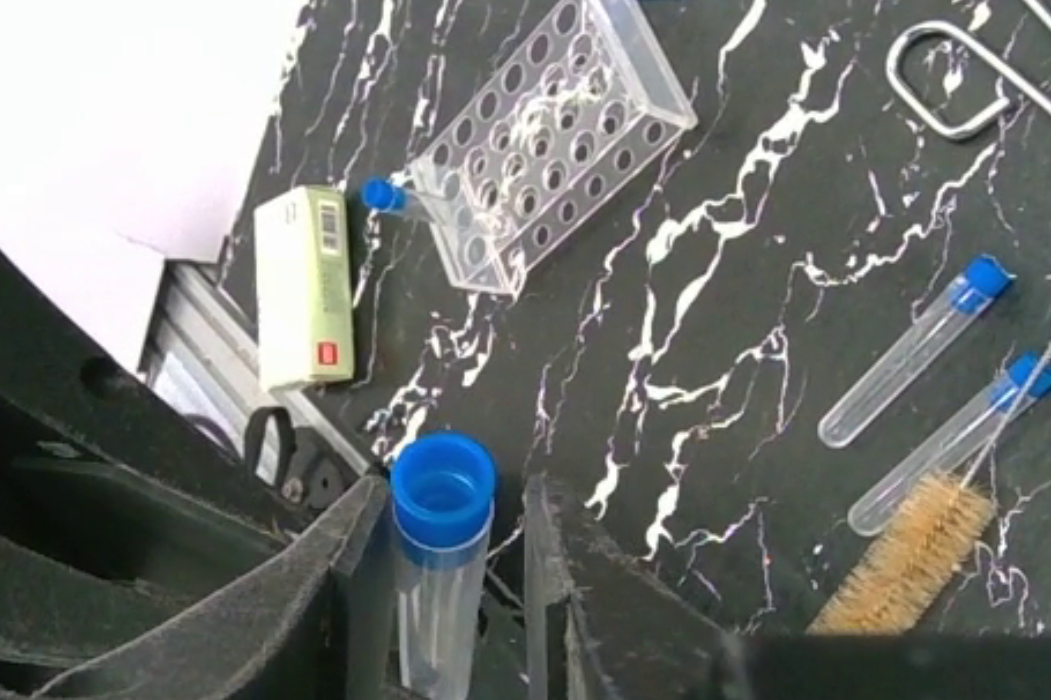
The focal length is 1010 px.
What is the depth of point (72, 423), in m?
0.16
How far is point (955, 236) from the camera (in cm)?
33.9
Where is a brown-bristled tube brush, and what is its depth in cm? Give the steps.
Location: (911, 564)
Edge pixels: (874, 544), (938, 592)
Span in pixels = √((938 - 874)² + (592 - 544)²) = 80 px
Physical span ≈ 2.5 cm
Depth = focal length × physical span / span in pixels = 1010 × 2.5 / 80 = 31.6 cm
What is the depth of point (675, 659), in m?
0.08
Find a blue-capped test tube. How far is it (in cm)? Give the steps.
Location: (985, 278)
Edge pixels: (822, 439), (1000, 263)
Span in pixels = √((1000 - 822)² + (439 - 263)²) = 250 px
Physical span ≈ 8.6 cm
Depth = focal length × physical span / span in pixels = 1010 × 8.6 / 250 = 34.7 cm
